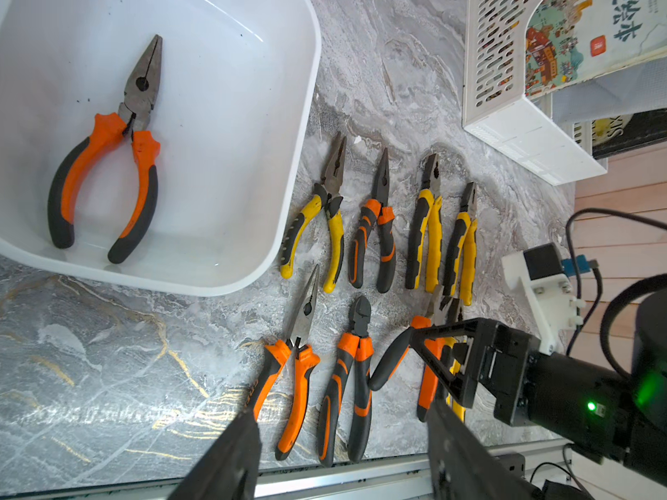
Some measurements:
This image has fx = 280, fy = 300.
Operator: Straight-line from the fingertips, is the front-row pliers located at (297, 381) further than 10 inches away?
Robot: no
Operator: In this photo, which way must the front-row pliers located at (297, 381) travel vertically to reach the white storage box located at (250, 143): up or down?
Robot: up
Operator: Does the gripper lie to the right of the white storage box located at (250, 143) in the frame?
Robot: yes
